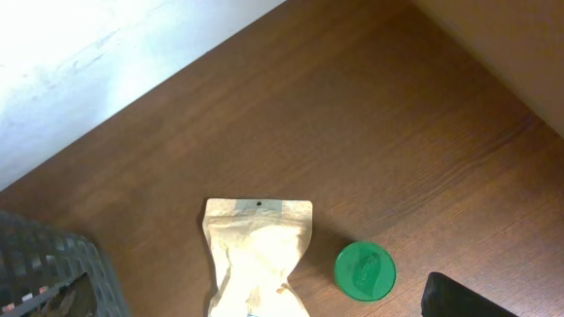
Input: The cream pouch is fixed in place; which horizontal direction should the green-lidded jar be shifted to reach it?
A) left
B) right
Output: A
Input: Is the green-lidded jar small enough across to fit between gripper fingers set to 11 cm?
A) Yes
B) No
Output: A
